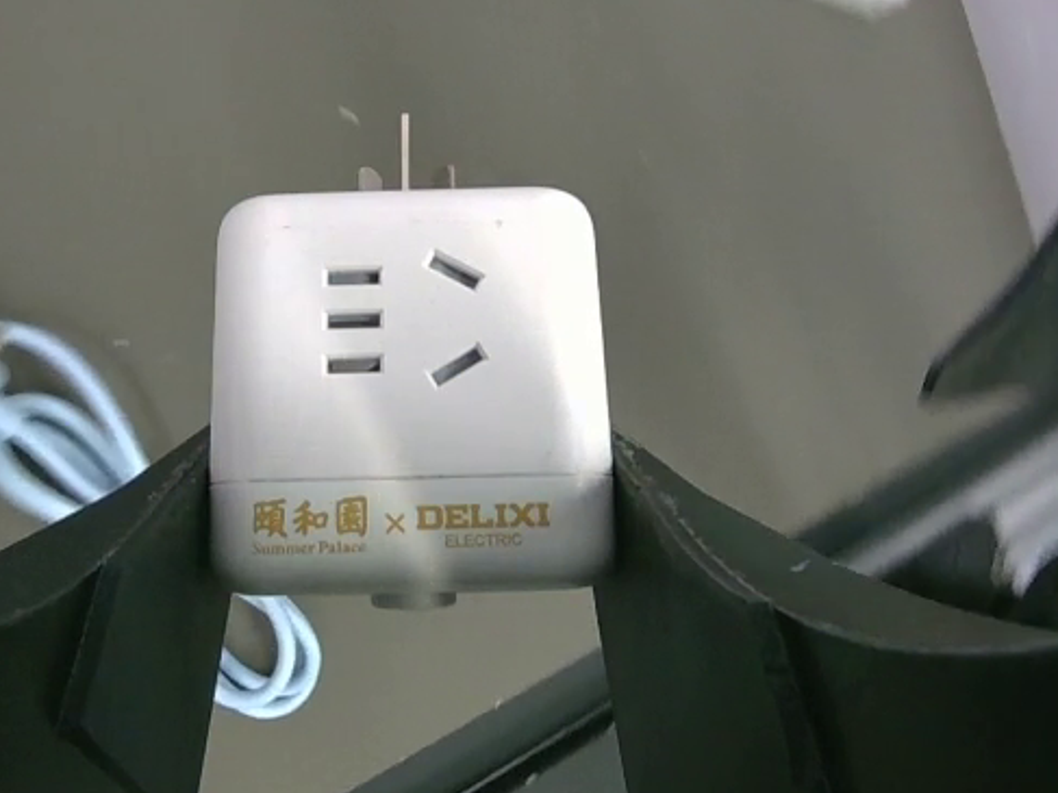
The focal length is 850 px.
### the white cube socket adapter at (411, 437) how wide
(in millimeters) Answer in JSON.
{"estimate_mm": 55}

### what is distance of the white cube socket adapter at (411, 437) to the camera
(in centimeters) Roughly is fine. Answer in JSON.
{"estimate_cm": 12}

